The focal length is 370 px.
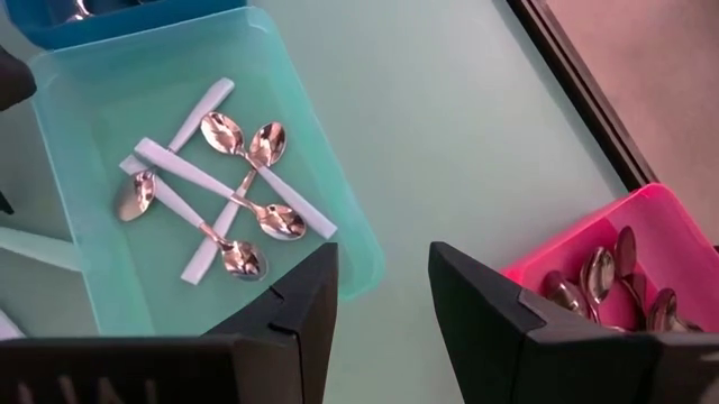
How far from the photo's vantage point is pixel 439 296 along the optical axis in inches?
3.77

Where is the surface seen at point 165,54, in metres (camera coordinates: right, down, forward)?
(-0.177, -0.136, 0.338)

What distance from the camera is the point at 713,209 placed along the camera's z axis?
1463mm

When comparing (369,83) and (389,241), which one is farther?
(369,83)

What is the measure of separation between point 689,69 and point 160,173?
2.250 metres

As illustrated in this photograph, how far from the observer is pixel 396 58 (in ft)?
1.303

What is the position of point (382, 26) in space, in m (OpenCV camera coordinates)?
(0.029, -0.195, 0.407)

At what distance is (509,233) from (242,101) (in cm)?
28.9

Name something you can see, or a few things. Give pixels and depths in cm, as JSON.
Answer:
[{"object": "teal bin", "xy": [338, 213], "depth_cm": 33.4}]

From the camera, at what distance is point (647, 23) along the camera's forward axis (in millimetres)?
1719

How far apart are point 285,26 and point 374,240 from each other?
245 mm

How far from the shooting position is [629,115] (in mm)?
1532

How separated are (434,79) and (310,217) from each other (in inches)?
8.13

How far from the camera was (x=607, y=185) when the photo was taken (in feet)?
1.288

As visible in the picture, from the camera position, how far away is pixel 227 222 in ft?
1.009

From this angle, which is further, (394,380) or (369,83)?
(369,83)

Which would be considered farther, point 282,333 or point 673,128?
point 673,128

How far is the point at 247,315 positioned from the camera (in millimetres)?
66
